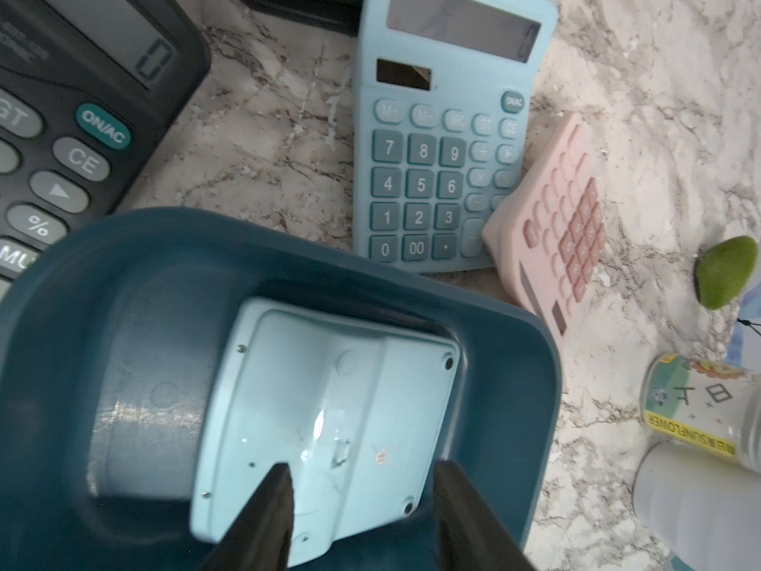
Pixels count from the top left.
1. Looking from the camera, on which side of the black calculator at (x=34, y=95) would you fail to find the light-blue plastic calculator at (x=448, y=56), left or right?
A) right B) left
B
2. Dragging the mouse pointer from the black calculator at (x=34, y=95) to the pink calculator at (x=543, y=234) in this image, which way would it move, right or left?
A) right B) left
A
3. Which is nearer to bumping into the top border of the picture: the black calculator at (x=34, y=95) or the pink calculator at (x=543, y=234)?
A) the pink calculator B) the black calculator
B
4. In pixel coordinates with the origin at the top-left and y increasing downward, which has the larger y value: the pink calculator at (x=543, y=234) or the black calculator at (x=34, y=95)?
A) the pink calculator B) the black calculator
A
